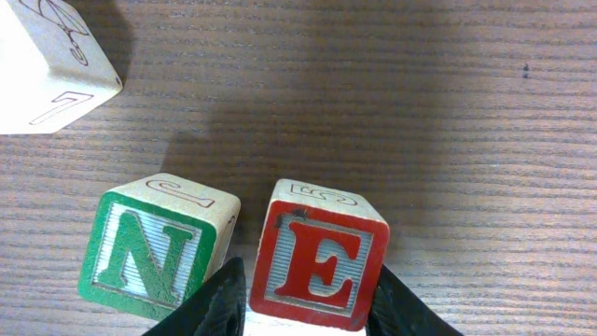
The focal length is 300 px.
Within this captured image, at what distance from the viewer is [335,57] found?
3.81 inches

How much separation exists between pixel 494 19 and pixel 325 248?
0.090 metres

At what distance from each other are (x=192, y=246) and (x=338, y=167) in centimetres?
5.1

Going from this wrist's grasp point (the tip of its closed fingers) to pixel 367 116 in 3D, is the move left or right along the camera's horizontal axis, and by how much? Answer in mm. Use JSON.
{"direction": "right", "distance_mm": 23}

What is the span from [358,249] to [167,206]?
0.047 metres

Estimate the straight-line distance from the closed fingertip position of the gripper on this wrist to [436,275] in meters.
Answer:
0.050

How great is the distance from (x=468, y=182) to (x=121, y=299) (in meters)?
0.109

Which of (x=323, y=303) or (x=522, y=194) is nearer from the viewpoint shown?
(x=323, y=303)

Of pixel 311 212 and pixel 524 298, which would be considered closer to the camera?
pixel 311 212

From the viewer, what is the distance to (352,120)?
0.099 metres

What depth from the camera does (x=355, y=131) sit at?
10.0cm

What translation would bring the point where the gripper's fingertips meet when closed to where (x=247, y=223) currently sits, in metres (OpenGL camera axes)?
(-0.017, 0.015, -0.008)

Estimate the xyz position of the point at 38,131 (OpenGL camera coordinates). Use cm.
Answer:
(-8.0, 1.1, -9.2)

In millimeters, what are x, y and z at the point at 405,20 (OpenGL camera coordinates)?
(33, 47, -95)

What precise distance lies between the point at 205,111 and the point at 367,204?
5.9 cm

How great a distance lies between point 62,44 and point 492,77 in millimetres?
125

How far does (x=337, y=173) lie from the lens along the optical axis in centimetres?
10.1

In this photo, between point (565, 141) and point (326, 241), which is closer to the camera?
point (326, 241)

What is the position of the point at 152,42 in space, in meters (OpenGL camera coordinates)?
(-0.047, 0.040, -0.096)

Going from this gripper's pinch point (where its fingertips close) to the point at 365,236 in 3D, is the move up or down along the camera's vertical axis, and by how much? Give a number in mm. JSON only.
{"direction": "up", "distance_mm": 17}

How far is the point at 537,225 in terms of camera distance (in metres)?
0.104

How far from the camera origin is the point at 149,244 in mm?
73

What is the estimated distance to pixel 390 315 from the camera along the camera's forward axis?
66 mm

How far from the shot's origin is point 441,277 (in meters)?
0.106

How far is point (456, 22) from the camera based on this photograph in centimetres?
9.5
